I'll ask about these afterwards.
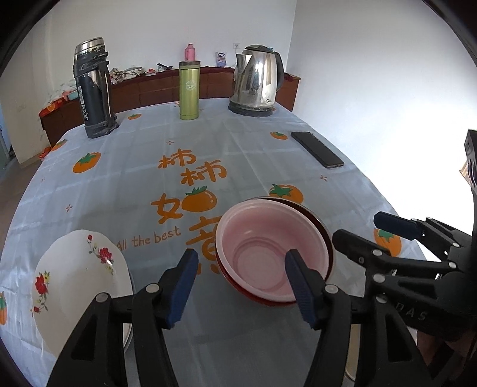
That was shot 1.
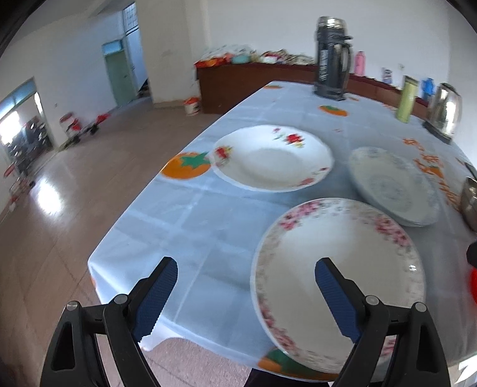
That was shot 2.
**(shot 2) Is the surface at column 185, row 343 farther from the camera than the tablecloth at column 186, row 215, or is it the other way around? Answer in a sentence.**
Measured from the camera, the farther of the surface at column 185, row 343 and the tablecloth at column 186, row 215 is the surface at column 185, row 343.

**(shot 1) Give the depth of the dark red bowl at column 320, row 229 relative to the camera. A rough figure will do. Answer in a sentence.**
Seen from the camera, the dark red bowl at column 320, row 229 lies at a depth of 8 inches.

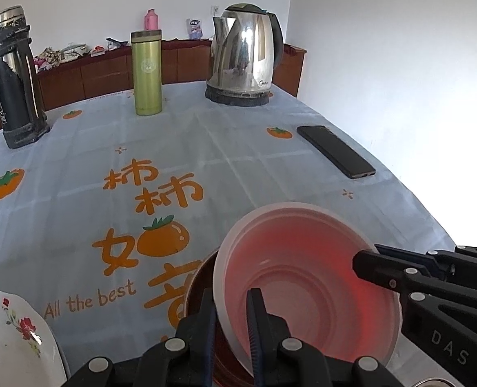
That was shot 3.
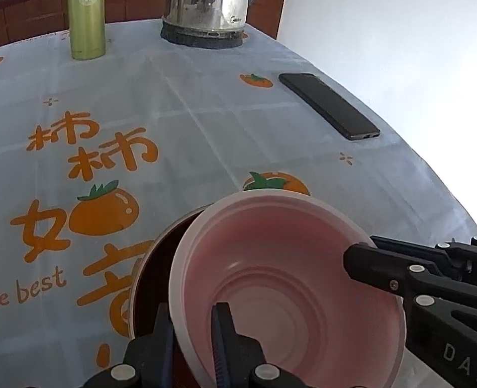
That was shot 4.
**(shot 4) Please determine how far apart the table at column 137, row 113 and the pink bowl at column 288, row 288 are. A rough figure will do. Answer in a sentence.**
The estimated distance from the pink bowl at column 288, row 288 to the table at column 137, row 113 is 10 inches.

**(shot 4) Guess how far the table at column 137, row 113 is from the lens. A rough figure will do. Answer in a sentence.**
The scene depth at the table at column 137, row 113 is 13 inches.

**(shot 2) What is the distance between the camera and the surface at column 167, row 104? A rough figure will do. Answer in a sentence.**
The estimated depth of the surface at column 167, row 104 from the camera is 136 inches.

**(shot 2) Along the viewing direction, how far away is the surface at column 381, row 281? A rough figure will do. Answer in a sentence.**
The range from the camera to the surface at column 381, row 281 is 5 inches.

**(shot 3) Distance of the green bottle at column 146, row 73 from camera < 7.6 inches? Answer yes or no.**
No

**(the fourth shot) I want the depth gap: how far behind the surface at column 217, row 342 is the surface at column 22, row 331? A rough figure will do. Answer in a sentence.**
Compared with the surface at column 217, row 342, the surface at column 22, row 331 is farther from the lens by 2 inches.

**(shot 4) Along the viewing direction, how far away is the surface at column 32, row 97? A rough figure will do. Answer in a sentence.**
The distance between the lens and the surface at column 32, row 97 is 13 inches.

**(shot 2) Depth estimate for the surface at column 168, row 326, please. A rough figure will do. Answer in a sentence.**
The camera is separated from the surface at column 168, row 326 by 6 inches.

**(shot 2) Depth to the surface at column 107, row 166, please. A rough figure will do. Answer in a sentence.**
Relative to the camera, the surface at column 107, row 166 sits at a depth of 81 inches.

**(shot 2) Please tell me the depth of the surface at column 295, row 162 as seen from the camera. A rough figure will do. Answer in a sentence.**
Measured from the camera, the surface at column 295, row 162 is 11 inches away.

